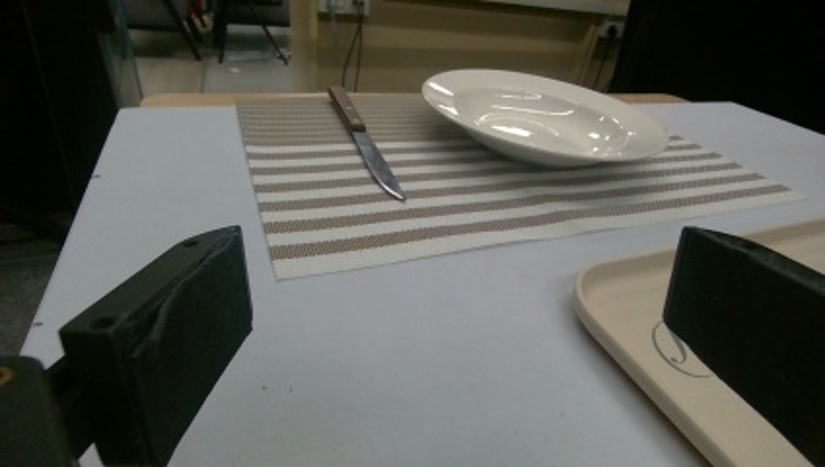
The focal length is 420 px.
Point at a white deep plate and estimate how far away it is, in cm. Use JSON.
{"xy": [545, 115], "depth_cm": 42.6}
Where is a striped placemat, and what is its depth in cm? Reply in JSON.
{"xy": [467, 207], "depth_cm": 27.9}
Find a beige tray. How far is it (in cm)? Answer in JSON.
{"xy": [631, 314], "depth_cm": 21.0}
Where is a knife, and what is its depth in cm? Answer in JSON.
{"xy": [366, 154], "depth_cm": 31.8}
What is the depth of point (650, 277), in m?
0.235
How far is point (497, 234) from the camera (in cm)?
25.8
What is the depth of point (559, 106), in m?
0.432
